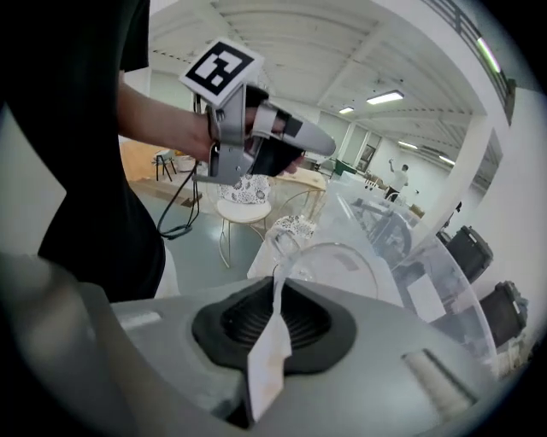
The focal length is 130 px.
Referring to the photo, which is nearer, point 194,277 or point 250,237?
point 194,277

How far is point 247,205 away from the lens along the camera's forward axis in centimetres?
99.3

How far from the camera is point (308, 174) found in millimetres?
2070

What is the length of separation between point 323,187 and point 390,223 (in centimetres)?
147.2

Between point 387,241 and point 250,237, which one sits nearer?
point 387,241

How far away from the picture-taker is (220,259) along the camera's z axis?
108.0 centimetres

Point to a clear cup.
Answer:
(338,265)

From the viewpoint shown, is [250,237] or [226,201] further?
[250,237]

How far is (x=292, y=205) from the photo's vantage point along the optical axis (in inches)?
105.84

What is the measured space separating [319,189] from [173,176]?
335.3 cm

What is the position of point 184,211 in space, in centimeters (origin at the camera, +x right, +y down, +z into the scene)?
(-117.2, -4.6, 142.2)

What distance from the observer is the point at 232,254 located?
1149mm

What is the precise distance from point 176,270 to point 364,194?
1.349 m

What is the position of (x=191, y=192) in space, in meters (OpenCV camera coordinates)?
(-1.473, -0.390, 1.978)

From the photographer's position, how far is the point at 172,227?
3.917 feet

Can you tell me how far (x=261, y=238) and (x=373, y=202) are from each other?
1160 millimetres

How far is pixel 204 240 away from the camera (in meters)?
1.193

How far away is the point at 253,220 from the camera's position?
887mm
